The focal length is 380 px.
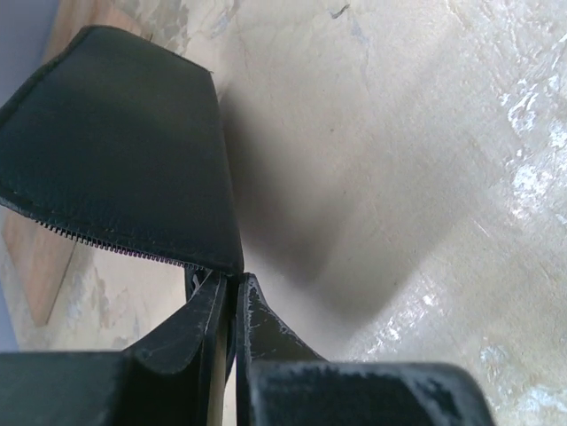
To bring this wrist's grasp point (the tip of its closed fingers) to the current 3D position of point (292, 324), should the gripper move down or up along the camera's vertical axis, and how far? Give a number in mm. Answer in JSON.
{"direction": "down", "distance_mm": 53}

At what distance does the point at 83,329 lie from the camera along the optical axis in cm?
45.9

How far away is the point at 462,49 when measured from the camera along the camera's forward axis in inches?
8.13

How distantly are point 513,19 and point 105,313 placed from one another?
446 millimetres

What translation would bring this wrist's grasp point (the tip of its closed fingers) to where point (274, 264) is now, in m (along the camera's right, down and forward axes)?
(0.012, 0.012, 0.132)

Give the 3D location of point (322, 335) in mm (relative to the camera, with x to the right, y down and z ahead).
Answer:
(25, 82, 254)

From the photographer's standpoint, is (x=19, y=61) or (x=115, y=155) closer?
(x=115, y=155)

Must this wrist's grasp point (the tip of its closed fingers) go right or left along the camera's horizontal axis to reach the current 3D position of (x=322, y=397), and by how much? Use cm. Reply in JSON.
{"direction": "right", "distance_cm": 2.3}

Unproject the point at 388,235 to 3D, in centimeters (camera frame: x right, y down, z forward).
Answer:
(6.1, 1.3, 22.8)

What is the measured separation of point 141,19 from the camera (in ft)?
1.277

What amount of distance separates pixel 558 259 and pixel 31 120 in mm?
226

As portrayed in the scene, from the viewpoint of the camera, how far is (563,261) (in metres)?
0.180

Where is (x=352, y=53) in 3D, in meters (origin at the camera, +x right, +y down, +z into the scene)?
(0.043, -0.100, 0.244)

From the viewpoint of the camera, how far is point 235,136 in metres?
0.305

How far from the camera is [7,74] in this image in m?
0.549

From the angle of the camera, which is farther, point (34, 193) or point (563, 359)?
point (563, 359)

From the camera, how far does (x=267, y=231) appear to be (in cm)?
28.3

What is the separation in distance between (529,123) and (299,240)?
145 mm

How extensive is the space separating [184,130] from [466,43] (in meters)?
0.153

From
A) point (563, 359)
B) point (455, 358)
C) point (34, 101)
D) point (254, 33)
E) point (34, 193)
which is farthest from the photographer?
point (254, 33)

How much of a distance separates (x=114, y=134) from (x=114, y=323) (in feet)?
1.093

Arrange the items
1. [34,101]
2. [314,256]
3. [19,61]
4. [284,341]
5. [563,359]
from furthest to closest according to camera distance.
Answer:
1. [19,61]
2. [314,256]
3. [563,359]
4. [34,101]
5. [284,341]

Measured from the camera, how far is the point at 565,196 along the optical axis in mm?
180

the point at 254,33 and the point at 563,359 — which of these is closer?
the point at 563,359

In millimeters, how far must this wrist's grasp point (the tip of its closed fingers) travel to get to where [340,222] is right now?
116

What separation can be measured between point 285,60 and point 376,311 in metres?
0.182

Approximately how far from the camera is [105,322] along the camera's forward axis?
42.4cm
